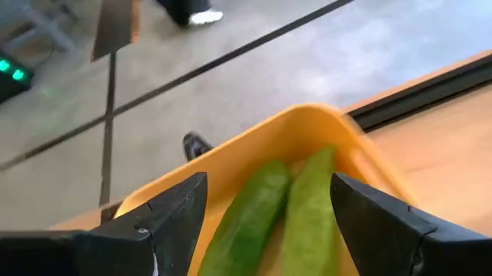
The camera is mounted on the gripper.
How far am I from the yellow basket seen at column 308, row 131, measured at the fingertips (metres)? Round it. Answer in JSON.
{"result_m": 0.10}
